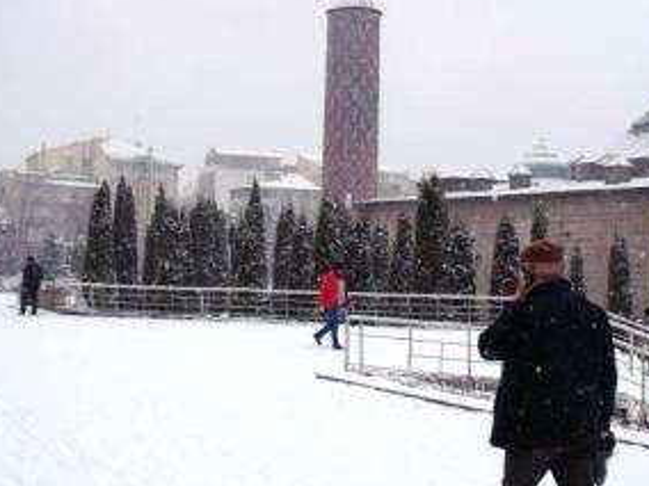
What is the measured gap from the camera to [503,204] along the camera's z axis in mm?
54536

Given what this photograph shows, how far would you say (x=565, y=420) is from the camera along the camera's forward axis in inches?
181

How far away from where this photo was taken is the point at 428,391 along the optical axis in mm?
11902

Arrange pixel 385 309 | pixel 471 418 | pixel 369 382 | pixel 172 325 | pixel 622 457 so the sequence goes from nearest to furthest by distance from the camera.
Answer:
pixel 622 457
pixel 471 418
pixel 369 382
pixel 172 325
pixel 385 309

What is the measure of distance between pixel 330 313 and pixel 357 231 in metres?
17.3

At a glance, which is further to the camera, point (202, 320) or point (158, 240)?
point (158, 240)

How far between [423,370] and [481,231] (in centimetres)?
3923

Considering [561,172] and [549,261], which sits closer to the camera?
[549,261]

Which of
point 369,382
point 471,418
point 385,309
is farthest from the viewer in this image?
point 385,309

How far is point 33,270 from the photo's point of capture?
2755 cm

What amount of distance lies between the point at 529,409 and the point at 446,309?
27.7 metres

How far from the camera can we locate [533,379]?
184 inches

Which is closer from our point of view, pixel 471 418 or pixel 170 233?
pixel 471 418

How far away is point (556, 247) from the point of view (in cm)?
465

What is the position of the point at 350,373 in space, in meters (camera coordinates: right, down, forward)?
(0.35, 1.71, 14.32)

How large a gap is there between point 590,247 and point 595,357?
46.9m

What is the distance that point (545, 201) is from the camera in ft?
173

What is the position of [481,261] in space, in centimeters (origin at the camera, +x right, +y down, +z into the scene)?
(763, 88, 5270)

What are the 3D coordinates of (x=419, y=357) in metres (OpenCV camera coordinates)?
(1.56, 1.86, 17.81)

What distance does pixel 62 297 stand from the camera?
103ft

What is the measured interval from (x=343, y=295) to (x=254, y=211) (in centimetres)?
1918

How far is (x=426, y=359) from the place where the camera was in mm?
18375

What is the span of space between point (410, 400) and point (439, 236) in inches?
882
